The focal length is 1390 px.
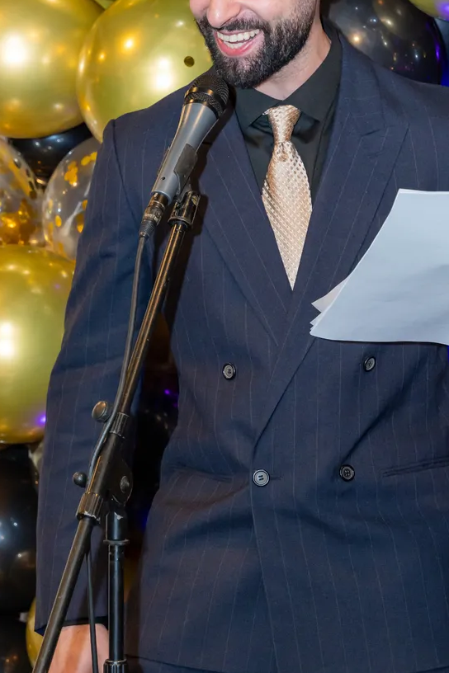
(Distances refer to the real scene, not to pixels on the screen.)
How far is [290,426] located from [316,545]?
0.15m

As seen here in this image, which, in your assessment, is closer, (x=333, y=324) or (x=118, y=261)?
(x=333, y=324)

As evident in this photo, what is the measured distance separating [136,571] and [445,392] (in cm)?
71

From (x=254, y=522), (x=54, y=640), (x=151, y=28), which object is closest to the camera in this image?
(x=54, y=640)

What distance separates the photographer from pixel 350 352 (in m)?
1.77

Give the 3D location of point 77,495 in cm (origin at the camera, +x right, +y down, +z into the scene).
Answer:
(-20, 21, 188)

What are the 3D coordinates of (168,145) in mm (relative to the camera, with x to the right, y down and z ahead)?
(-76, -260, 1877)

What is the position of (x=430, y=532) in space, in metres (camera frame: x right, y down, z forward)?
(0.27, 0.25, 1.80)

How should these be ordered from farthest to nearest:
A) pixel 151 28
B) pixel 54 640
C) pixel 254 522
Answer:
pixel 151 28
pixel 254 522
pixel 54 640

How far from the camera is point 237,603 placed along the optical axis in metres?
1.79

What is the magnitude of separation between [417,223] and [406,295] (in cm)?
11

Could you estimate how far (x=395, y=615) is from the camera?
1.77m

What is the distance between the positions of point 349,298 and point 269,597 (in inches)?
17.5

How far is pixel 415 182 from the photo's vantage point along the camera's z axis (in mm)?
1832

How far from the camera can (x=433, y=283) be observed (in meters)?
1.59

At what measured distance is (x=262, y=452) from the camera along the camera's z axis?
177 centimetres

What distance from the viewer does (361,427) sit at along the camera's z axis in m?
1.78

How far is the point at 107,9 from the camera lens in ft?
8.07

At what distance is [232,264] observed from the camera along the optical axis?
182cm

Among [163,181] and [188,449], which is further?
[188,449]

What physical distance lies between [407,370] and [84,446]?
45 centimetres

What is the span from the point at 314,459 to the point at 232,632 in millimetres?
248
